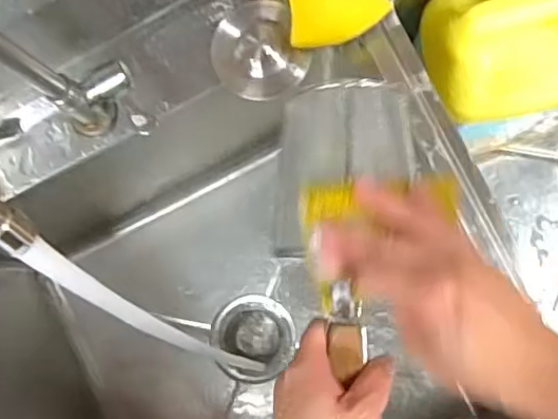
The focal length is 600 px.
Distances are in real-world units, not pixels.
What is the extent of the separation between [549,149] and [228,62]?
45.5 centimetres

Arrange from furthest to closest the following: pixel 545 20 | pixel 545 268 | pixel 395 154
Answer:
pixel 545 268, pixel 545 20, pixel 395 154

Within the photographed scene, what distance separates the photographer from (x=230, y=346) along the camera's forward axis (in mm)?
795

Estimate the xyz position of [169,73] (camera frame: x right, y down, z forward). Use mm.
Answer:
(-100, -122, 556)

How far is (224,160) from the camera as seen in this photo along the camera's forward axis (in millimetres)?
796

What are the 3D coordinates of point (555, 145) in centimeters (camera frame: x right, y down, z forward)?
(34.4, -7.8, 77.8)

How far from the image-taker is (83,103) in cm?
49.7

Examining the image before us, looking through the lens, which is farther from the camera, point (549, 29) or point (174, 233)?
point (174, 233)

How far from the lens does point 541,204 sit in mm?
776

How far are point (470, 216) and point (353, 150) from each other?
0.14m

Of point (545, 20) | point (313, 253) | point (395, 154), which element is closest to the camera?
point (313, 253)

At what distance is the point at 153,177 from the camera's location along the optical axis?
794 millimetres

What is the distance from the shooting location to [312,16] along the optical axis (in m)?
0.50

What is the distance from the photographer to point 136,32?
1.824ft

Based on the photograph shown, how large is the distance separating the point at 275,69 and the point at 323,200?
180 mm

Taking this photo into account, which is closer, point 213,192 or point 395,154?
point 395,154

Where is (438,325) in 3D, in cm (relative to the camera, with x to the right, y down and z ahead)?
(9.2, 6.8, 34.7)

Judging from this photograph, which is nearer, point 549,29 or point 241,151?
point 549,29

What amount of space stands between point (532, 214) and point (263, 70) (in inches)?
16.76

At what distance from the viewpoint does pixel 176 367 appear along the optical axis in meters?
0.82

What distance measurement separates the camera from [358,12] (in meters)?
0.50

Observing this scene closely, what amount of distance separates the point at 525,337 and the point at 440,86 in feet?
0.98

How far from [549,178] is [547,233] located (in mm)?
69
